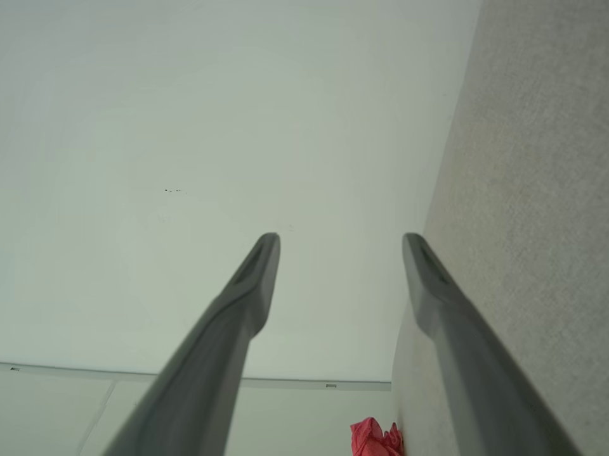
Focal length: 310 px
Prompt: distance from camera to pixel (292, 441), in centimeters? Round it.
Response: Roughly 100 centimeters

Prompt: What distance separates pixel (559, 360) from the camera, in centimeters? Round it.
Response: Roughly 16 centimeters

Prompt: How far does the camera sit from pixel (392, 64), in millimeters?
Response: Roughly 494 millimeters

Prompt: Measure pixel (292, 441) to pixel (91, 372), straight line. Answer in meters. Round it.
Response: Roughly 0.76 meters

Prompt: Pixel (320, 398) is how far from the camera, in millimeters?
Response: Roughly 1108 millimeters

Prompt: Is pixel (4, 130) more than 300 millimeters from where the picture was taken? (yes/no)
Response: Yes

